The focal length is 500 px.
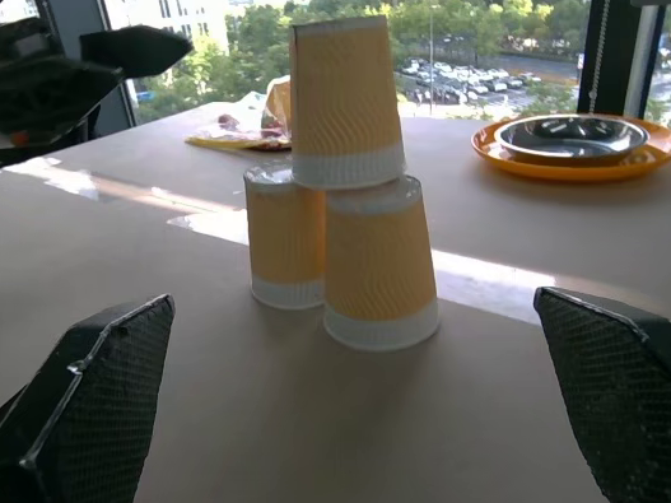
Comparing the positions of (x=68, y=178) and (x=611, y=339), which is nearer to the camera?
(x=611, y=339)

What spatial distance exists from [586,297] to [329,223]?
210 millimetres

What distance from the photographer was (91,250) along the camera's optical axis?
451mm

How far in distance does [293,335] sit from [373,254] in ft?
0.237

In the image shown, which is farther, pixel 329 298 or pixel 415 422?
pixel 329 298

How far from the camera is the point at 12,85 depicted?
233 mm

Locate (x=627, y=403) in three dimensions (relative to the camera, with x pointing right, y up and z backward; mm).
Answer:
(42, -22, -76)

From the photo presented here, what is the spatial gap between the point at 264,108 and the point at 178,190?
0.677 ft

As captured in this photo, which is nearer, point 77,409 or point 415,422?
point 77,409

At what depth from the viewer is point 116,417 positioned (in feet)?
0.236

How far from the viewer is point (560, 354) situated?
0.096m

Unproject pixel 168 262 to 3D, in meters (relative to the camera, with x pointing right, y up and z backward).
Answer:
(-0.138, -0.010, -0.413)

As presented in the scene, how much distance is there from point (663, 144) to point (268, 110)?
461mm

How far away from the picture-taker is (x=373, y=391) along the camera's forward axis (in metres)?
0.260

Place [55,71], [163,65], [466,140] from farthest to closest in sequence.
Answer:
[466,140], [163,65], [55,71]

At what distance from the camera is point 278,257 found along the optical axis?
329 millimetres

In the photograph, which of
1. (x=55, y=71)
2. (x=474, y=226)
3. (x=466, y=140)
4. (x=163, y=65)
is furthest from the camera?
(x=466, y=140)

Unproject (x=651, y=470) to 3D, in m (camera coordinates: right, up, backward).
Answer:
(0.043, -0.030, -0.071)

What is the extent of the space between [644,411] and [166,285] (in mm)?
353

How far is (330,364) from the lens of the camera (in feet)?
0.923

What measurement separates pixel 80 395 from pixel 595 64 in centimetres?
84.9

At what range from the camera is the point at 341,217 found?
0.930ft

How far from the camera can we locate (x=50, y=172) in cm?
68.4
